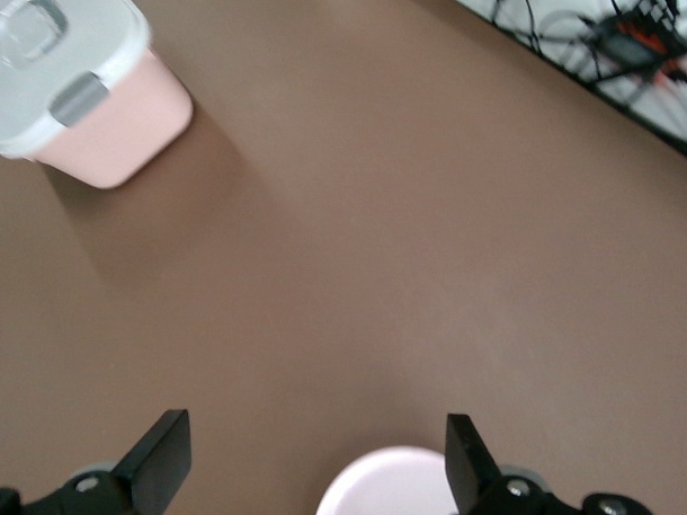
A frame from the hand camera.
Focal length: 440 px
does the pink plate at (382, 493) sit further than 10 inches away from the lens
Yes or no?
yes
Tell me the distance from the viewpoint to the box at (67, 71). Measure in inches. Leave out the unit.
19.6
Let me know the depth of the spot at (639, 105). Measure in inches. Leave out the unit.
18.2
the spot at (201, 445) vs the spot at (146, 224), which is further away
spot at (146, 224)
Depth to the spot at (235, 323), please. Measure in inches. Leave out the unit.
20.2
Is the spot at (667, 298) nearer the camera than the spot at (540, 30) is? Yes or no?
yes
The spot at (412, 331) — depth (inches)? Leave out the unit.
17.9
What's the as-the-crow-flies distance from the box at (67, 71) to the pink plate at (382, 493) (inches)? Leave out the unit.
22.2
